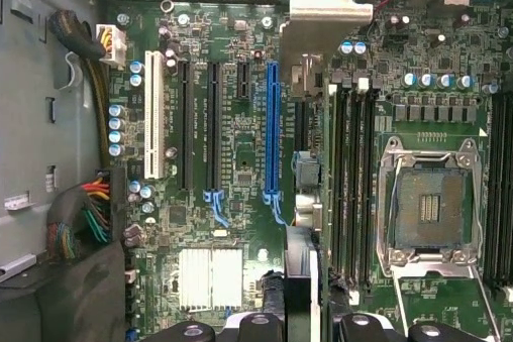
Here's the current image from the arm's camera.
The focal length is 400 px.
Operator: I need the CPU socket at the motherboard at (224, 222). Do I move it left or right in the picture?
a) right
b) left
Robot: b) left
Operator: Considering only width, is the CPU socket narrow enough to pass between fingers opened to 11 centimetres?
a) Yes
b) No
Robot: a) Yes
